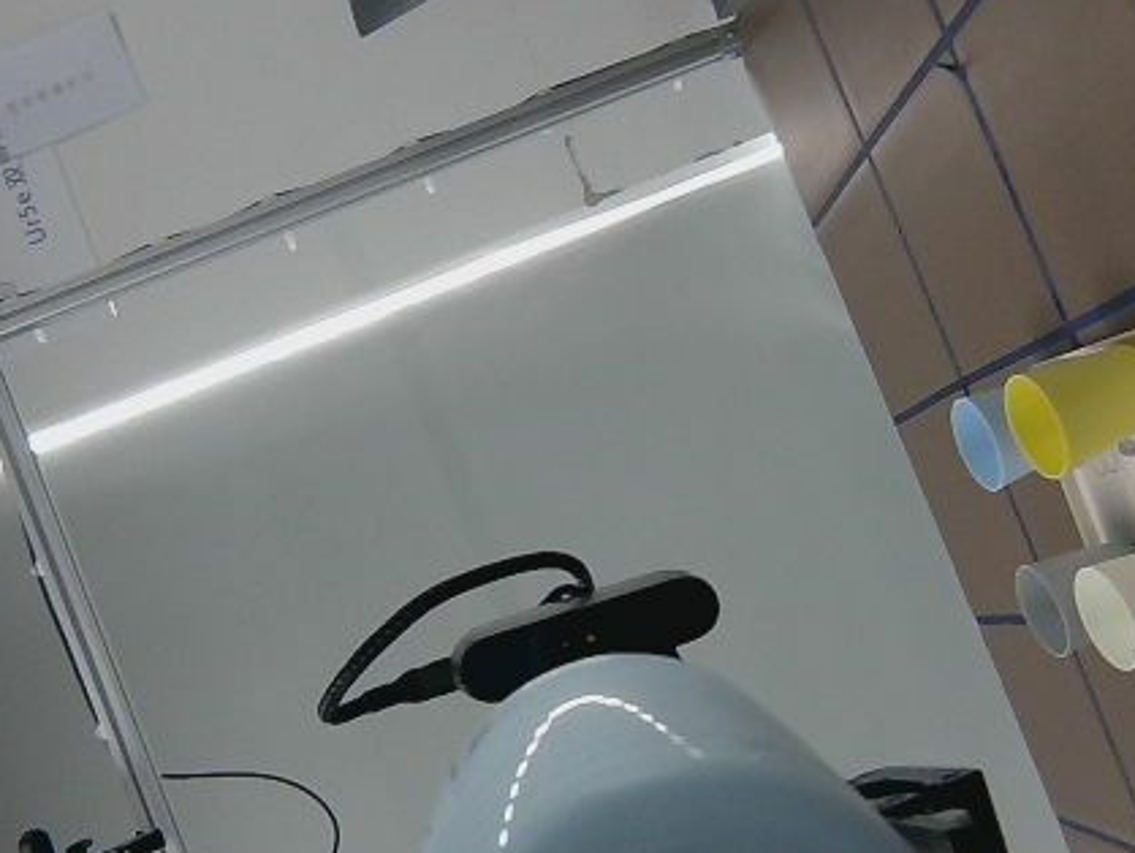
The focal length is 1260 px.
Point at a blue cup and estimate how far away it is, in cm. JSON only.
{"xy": [995, 457], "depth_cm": 96.8}
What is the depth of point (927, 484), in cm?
138.5
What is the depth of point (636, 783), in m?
0.13
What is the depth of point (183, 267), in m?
1.45
